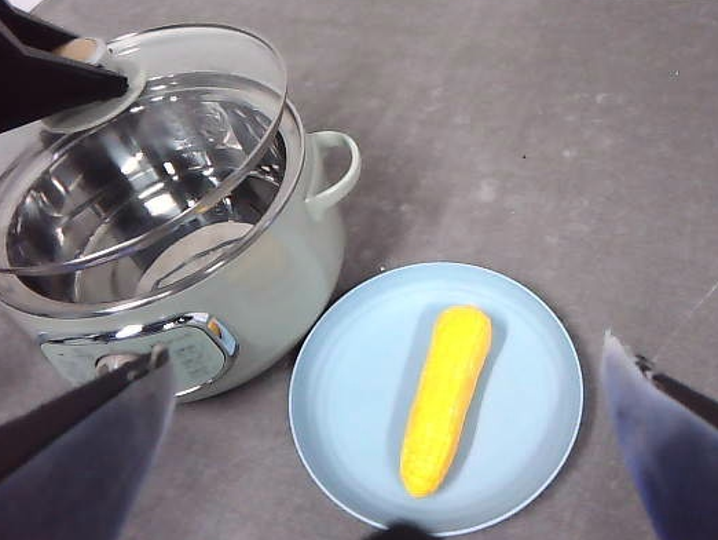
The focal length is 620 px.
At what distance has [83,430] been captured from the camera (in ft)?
0.323

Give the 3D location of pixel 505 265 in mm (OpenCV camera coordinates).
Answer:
(119, -4, 499)

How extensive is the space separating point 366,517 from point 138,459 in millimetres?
297

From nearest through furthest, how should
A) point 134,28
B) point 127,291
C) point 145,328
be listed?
point 145,328 < point 127,291 < point 134,28

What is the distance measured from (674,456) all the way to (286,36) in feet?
2.472

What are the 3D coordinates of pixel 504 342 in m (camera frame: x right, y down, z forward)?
(0.106, 0.053, 0.451)

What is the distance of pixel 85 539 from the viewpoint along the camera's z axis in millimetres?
102

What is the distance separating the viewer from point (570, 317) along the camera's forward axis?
1.502ft

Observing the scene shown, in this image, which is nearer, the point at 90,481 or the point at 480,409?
the point at 90,481

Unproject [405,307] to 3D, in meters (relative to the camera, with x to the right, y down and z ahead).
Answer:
(0.036, 0.030, 0.485)

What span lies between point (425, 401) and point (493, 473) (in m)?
0.062

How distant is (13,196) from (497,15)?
53.9 centimetres

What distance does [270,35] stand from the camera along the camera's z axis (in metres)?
0.779

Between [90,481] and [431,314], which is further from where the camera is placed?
[431,314]

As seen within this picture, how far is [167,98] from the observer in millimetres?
502

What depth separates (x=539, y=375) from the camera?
43.0cm

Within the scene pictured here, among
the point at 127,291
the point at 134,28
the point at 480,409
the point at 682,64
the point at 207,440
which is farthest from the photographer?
the point at 134,28

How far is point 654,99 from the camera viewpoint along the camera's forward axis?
1.884ft

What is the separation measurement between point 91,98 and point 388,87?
1.111ft

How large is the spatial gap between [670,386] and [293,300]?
1.126ft

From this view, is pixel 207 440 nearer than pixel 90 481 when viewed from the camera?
No

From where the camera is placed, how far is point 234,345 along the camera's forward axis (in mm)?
418

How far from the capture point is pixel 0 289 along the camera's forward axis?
0.408 meters
